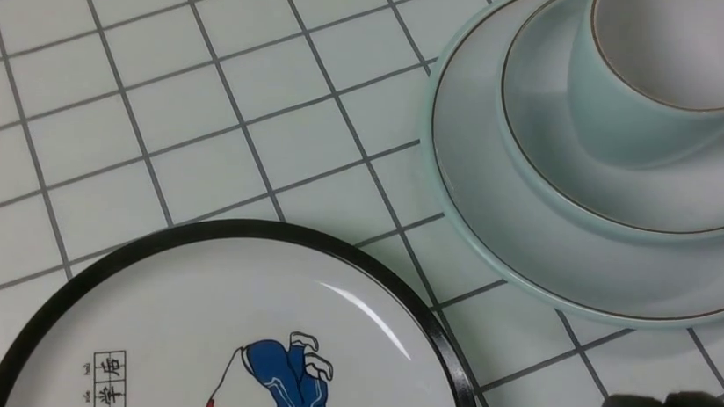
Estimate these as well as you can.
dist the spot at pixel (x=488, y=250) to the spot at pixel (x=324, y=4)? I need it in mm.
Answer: 164
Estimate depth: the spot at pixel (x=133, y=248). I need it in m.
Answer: 0.325
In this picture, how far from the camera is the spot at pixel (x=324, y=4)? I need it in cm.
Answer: 41.4
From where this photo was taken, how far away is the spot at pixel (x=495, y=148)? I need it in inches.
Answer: 14.2
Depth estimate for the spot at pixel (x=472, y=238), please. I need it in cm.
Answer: 33.3
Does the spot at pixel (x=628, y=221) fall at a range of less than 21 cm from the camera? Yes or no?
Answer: No
